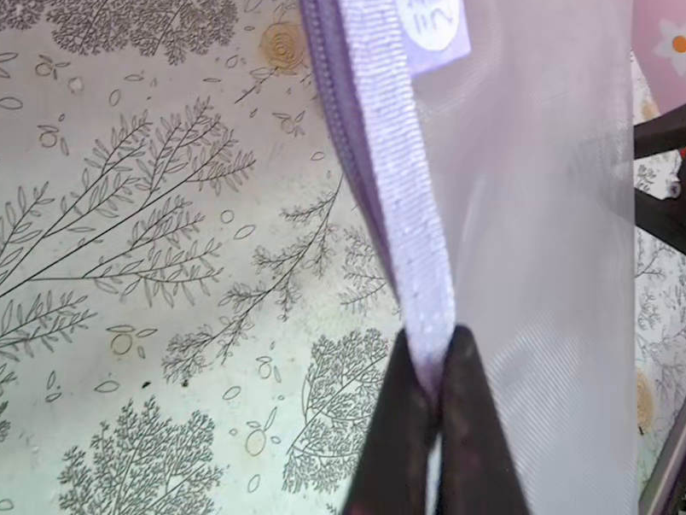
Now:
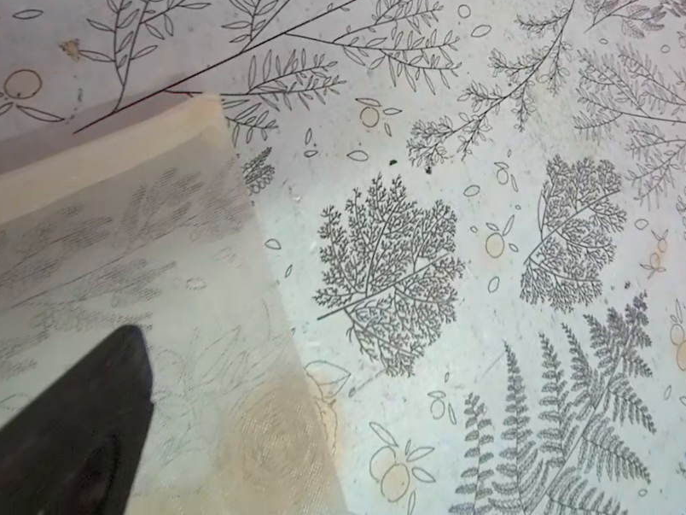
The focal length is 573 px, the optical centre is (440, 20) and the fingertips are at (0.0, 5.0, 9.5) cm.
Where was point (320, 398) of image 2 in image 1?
out of view
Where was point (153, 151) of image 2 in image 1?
out of view
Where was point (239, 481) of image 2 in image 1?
out of view
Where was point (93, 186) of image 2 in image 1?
out of view
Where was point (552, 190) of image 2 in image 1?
[317, 372]
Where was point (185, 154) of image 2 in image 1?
out of view
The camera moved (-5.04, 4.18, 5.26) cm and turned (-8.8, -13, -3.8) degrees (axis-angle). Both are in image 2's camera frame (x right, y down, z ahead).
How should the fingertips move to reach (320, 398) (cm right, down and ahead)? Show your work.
In image 1: out of view, so can't triangulate
Estimated depth ≈ 18.4 cm
Right of the camera ≈ -3.8 cm
Down from the camera ≈ 11.3 cm
From the fingertips = (right, down, depth) − fingertips = (-3.8, 11.3, 18.4) − (0.0, 5.0, 9.5) = (-3.8, 6.3, 8.9) cm
Between the fingers? no
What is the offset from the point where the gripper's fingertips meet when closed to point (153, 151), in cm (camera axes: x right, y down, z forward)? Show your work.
In image 1: out of view, so can't triangulate
Estimated depth ≈ 16.4 cm
Right of the camera ≈ -8.2 cm
Down from the camera ≈ 3.5 cm
From the fingertips = (right, down, depth) − fingertips = (-8.2, 3.5, 16.4) − (0.0, 5.0, 9.5) = (-8.2, -1.5, 6.9) cm
Between the fingers? no
